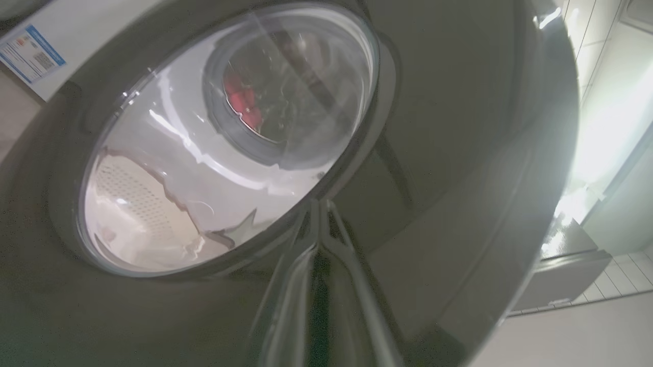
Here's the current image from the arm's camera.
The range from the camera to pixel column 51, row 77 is 17 in.
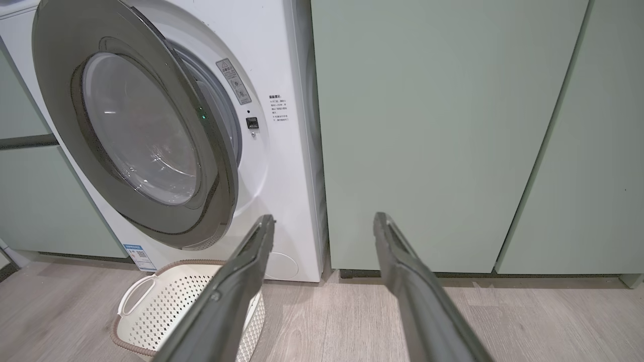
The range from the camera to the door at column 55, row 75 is 18 in.
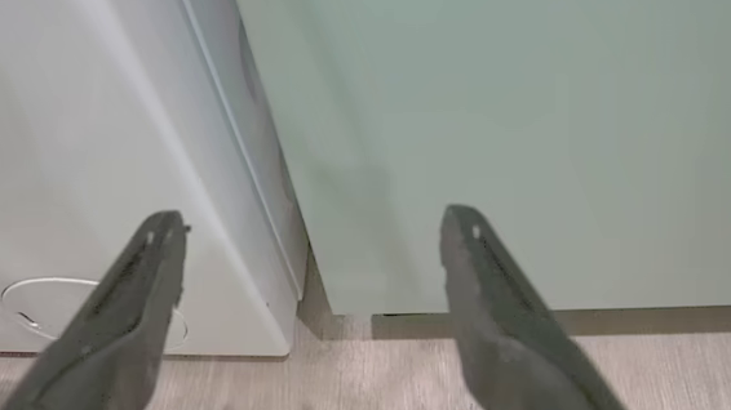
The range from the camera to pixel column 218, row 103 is 10 in.
